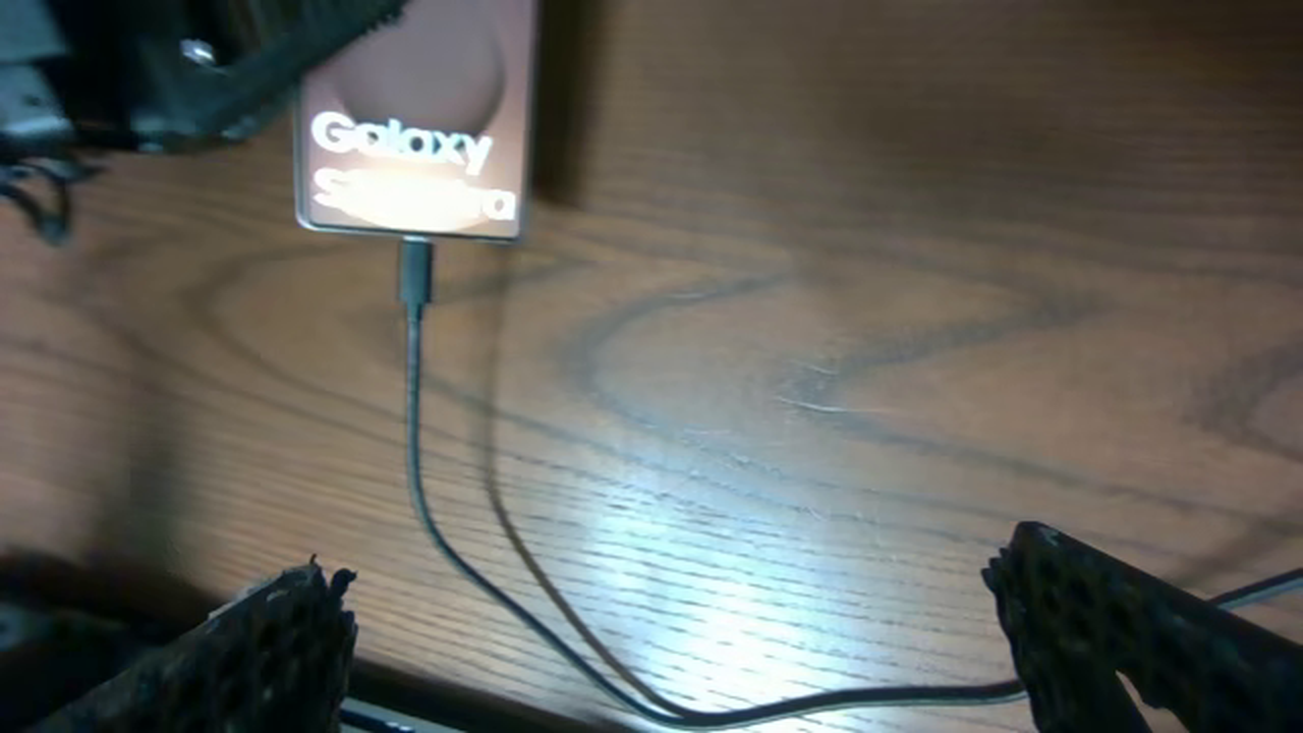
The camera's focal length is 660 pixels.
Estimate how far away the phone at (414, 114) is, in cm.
21.8
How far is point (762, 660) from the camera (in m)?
0.268
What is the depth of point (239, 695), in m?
0.074
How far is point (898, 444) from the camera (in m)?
0.251
